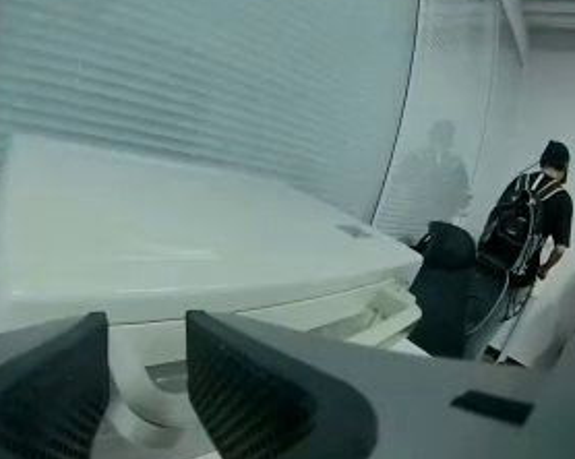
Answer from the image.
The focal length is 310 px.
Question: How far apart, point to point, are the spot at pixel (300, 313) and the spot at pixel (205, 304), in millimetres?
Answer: Between the spot at pixel (300, 313) and the spot at pixel (205, 304), the distance is 81 mm.

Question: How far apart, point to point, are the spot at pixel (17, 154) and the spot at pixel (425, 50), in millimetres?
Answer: Between the spot at pixel (17, 154) and the spot at pixel (425, 50), the distance is 1147 mm.

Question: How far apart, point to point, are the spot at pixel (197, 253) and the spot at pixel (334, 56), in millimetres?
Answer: Between the spot at pixel (197, 253) and the spot at pixel (334, 56), the distance is 661 mm.

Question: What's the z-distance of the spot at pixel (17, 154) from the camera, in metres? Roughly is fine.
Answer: From where the picture was taken, the spot at pixel (17, 154) is about 0.17 m away.

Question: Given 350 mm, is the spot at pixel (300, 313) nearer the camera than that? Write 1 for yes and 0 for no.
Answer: 1

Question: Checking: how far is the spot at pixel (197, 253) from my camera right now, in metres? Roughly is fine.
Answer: The camera is separated from the spot at pixel (197, 253) by 0.17 m.

